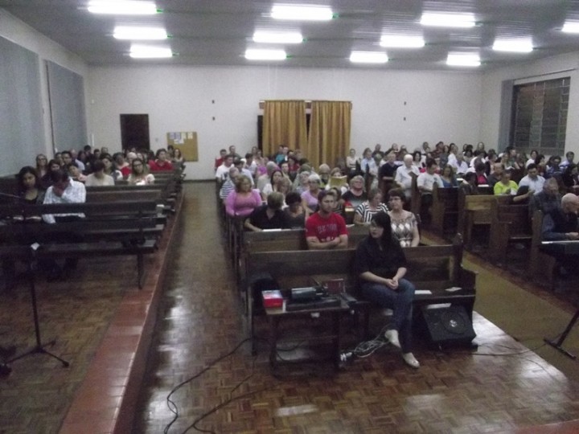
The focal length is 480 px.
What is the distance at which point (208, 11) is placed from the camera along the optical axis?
795 centimetres

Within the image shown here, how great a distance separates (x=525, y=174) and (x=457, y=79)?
6701 millimetres

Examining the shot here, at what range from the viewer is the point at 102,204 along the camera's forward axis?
14.5 ft

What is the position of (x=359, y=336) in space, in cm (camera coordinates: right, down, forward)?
(58, 98, 396)

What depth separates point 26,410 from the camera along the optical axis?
2566 millimetres

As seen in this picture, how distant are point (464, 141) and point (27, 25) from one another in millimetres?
13257

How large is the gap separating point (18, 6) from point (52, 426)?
738 centimetres

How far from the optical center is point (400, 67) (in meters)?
15.2

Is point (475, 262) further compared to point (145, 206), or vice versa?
point (475, 262)

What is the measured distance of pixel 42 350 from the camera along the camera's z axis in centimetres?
312

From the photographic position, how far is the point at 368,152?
44.5 ft

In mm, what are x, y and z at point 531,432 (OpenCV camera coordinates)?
(1145, 1020, 2271)

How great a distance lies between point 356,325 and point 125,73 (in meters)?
12.7

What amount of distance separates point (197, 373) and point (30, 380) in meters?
1.02

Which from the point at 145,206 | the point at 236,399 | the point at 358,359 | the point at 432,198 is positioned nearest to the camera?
the point at 236,399

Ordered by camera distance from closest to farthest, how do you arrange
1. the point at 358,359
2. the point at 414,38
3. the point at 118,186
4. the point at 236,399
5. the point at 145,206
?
the point at 236,399
the point at 358,359
the point at 145,206
the point at 118,186
the point at 414,38

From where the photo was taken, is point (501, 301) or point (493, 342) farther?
point (501, 301)

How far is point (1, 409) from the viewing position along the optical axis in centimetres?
258

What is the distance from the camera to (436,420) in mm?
2809

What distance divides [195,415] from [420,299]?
75.5 inches

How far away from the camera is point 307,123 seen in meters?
15.3

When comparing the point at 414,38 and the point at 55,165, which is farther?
the point at 414,38

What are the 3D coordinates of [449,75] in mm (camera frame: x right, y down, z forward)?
(5344, -4701, 16016)
